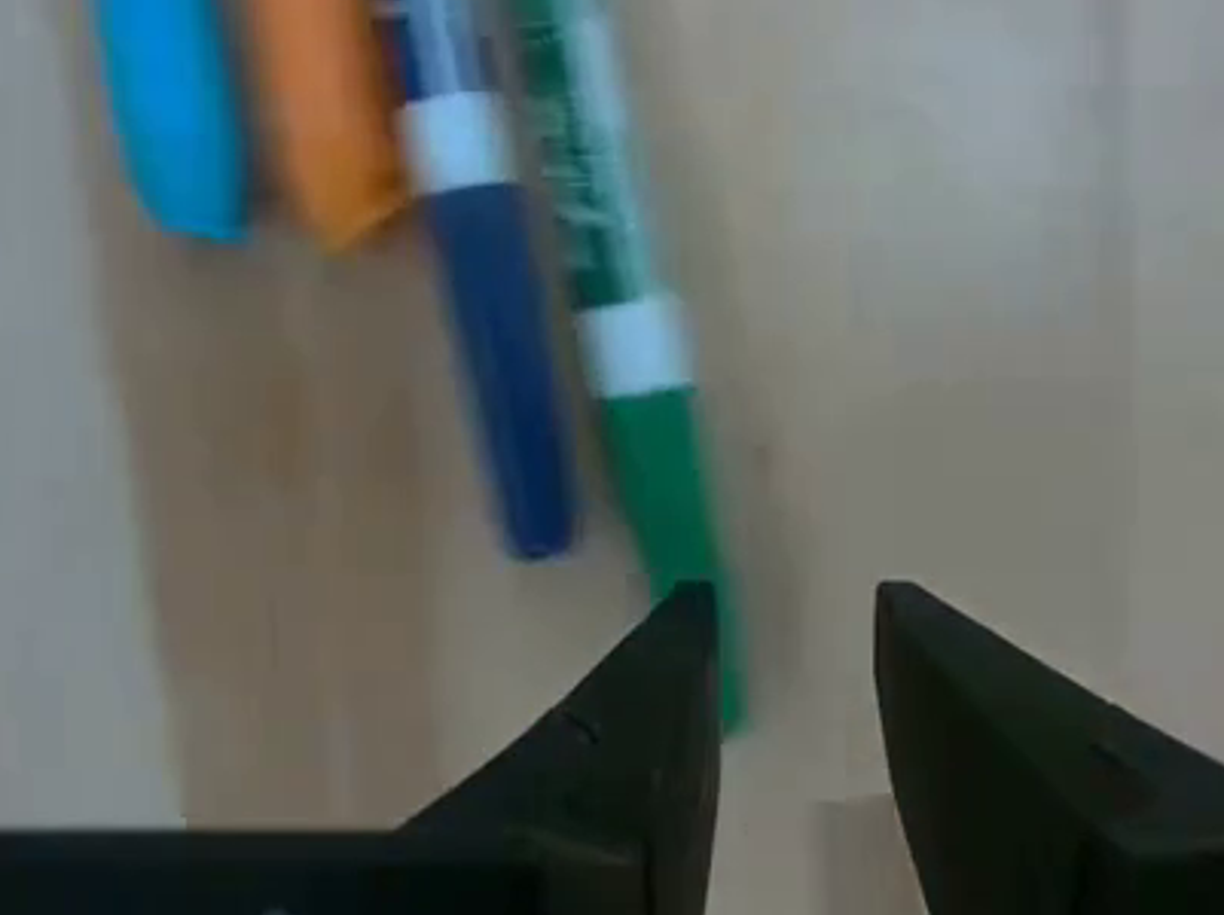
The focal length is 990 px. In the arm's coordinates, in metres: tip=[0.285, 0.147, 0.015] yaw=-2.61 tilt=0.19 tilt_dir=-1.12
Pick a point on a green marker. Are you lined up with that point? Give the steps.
Green marker: at (627, 321)
Spot straight below the gripper: (776, 545)
Error right in the picture ≈ -0.020 m
Error up in the picture ≈ 0.031 m
Picture right, in the arm's axes = (cos(yaw), sin(yaw)) = (cos(-2.61), sin(-2.61)) = (-0.862, -0.507)
Picture up, in the arm's axes = (-sin(yaw), cos(yaw)) = (0.507, -0.862)
Move = error right × picture right + error up × picture up = -0.020 × (-0.862, -0.507) + 0.031 × (0.507, -0.862) = (0.033, -0.017) m
Target = tip + move = (0.285, 0.147) + (0.033, -0.017) = (0.318, 0.130) m
Distance to move = √(0.033² + (-0.017)²) = 0.037 m
Lined up (within 0.02 m)? 0.037 ≥ 0.02, so no
